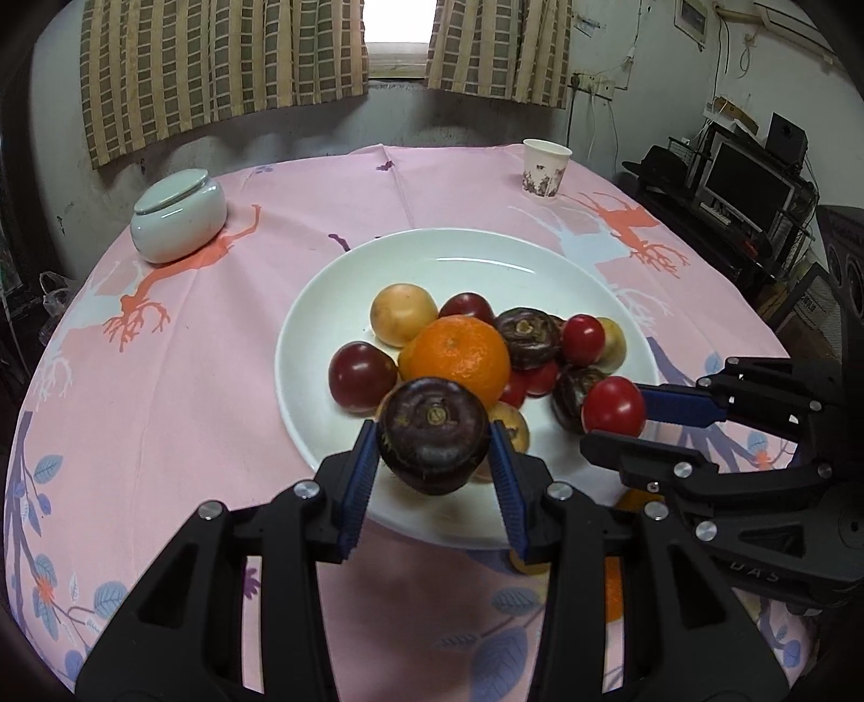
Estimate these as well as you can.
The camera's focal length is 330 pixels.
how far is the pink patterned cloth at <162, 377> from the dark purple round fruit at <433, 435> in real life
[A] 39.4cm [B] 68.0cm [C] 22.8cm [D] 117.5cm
C
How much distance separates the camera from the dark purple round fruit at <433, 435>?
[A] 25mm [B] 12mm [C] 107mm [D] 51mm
C
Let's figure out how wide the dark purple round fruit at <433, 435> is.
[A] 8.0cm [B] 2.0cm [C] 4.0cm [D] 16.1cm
C
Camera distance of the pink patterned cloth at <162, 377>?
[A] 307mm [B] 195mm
B
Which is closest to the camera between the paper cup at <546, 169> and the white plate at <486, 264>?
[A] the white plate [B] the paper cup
A
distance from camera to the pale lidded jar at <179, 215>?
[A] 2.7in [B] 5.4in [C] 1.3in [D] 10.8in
D
